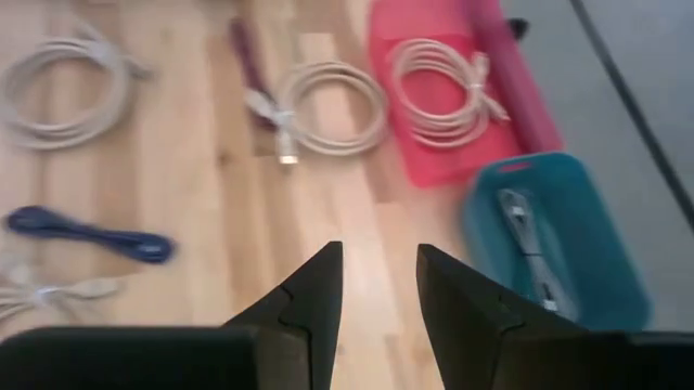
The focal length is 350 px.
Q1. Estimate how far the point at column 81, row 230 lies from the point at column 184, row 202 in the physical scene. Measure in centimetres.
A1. Around 10.3 cm

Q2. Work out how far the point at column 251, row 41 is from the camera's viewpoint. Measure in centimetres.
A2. Around 48.8 cm

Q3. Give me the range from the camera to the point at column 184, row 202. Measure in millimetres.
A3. Around 400 mm

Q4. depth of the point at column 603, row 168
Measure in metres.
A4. Around 1.646 m

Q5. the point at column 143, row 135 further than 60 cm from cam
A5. Nope

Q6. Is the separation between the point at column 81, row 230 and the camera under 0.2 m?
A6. Nope

